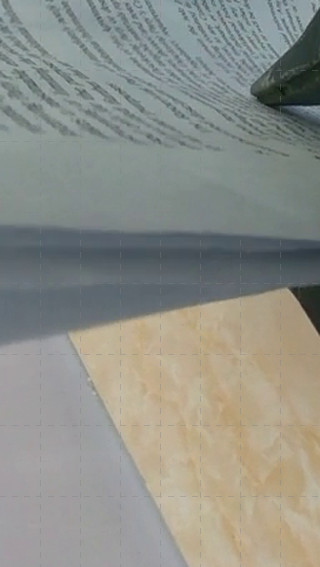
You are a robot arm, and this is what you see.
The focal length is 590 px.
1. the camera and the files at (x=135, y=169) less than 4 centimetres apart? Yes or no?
No.
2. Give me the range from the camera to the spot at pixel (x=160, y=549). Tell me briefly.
The spot at pixel (x=160, y=549) sits about 39.4 centimetres away.
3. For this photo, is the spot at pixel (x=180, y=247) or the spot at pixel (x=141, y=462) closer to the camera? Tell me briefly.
The spot at pixel (x=180, y=247) is nearer.
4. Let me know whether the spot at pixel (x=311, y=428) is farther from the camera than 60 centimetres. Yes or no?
No.
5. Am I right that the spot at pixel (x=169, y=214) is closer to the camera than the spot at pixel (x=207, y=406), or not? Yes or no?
Yes.
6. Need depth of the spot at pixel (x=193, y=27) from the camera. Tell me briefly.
The depth is 14.8 centimetres.
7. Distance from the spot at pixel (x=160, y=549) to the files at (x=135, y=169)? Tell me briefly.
I'd say 35.5 centimetres.
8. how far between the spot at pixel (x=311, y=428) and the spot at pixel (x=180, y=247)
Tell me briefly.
Around 25.0 centimetres.
